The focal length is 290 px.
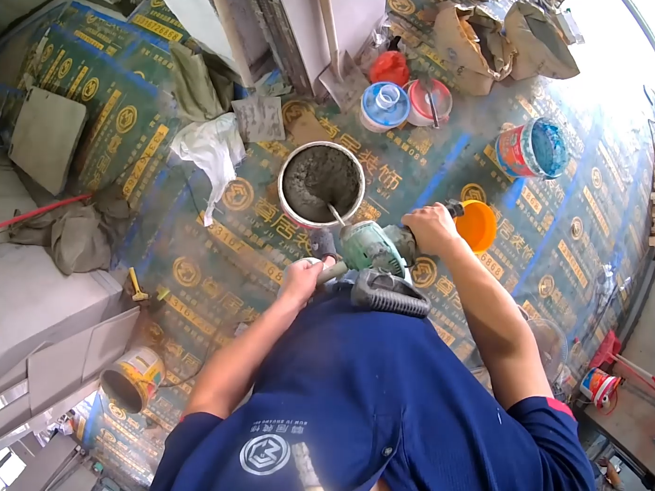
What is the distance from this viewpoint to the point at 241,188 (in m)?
1.311

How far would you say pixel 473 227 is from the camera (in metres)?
1.272

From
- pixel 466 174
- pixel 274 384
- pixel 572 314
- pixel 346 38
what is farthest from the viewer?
pixel 572 314

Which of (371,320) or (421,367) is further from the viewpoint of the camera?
(371,320)

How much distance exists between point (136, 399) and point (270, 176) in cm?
132.8

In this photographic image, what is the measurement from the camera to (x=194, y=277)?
135.7cm

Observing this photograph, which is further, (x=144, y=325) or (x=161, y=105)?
(x=144, y=325)

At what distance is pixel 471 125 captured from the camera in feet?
4.244

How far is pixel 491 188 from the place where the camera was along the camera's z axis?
1.379 m

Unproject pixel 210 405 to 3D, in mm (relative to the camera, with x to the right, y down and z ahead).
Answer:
(-171, 236, 352)

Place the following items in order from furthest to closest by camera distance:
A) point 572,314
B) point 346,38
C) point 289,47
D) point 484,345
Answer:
point 572,314 > point 346,38 > point 289,47 > point 484,345

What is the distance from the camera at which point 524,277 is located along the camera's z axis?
4.737 ft

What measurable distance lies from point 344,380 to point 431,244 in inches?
12.78

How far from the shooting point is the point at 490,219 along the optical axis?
1.216 meters

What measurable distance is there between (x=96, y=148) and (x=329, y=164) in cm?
140.5

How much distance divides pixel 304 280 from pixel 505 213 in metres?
1.378

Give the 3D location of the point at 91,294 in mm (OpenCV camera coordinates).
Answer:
(-1189, 253, 1086)

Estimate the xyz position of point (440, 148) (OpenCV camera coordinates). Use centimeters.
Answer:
(56.7, -47.8, 130.5)

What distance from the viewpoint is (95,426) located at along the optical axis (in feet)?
4.447

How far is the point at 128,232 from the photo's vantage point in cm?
135.0

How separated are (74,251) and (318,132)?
138.0 cm

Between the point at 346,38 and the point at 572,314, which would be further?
the point at 572,314

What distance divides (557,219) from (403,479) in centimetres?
189.5
